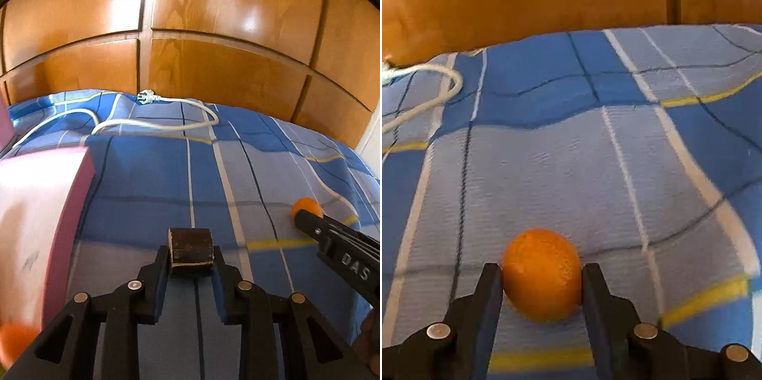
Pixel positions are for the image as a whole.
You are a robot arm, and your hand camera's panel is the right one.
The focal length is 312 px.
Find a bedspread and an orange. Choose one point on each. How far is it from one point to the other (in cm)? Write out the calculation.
Bedspread: at (700, 190), depth ~ 15.2 cm
Orange: at (541, 275), depth ~ 11.0 cm
Gap in the image plane ~ 9.1 cm
Depth gap = 15.2 - 11.0 = 4.2 cm
Distance = sqrt(gap in the image plane**2 + depth gap**2) = sqrt(9.1**2 + 4.2**2) = 10.0 cm
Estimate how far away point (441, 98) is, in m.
0.248
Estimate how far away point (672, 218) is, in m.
0.145
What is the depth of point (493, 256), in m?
0.152
